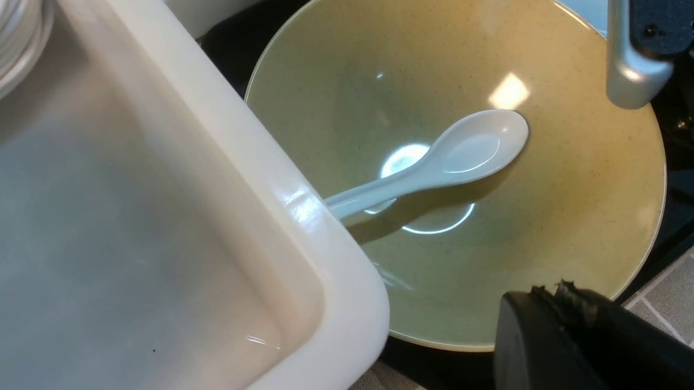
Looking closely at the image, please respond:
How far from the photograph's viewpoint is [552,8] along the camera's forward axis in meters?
0.339

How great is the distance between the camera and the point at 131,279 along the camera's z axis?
13.34 inches

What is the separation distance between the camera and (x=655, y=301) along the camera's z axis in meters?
0.357

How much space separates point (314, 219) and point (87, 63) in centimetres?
26.9

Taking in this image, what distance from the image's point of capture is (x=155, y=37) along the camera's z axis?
238 mm

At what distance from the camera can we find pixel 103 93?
1.269 feet

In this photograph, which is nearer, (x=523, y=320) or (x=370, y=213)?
(x=523, y=320)

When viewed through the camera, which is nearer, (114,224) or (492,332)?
(492,332)

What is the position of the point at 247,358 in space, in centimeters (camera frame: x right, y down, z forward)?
(-5.8, 9.5, 32.5)

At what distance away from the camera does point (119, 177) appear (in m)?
0.364

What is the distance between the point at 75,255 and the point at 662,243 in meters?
0.370

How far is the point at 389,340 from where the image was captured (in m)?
0.318

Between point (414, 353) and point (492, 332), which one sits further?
point (414, 353)

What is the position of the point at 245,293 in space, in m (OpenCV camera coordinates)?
(-0.061, 0.060, 0.340)

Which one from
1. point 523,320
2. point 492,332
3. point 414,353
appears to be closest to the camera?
point 523,320

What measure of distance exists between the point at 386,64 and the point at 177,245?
0.577 ft

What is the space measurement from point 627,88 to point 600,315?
0.183 metres

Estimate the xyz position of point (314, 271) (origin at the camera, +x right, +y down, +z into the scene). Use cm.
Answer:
(-1.2, 2.8, 20.5)

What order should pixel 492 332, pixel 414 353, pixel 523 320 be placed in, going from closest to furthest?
1. pixel 523 320
2. pixel 492 332
3. pixel 414 353

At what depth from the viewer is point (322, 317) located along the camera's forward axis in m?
0.200

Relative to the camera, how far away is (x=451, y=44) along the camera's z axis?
1.191ft

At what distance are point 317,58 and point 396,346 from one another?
0.174 m

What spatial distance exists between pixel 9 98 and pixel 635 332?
1.338 feet
